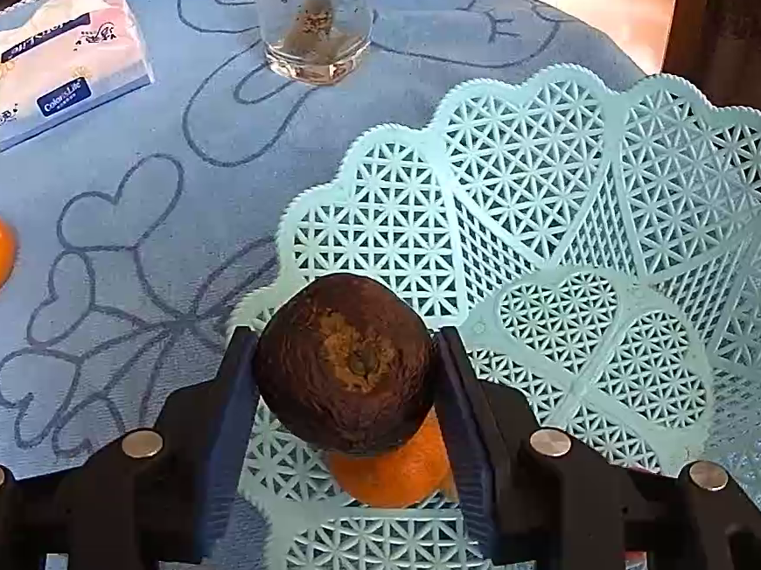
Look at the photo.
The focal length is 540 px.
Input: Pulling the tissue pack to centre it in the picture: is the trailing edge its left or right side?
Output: left
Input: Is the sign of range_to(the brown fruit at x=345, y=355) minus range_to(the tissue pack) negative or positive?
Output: negative
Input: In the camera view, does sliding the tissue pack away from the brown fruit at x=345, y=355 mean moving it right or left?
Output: left
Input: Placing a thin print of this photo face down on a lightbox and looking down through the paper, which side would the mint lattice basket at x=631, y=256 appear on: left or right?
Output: left
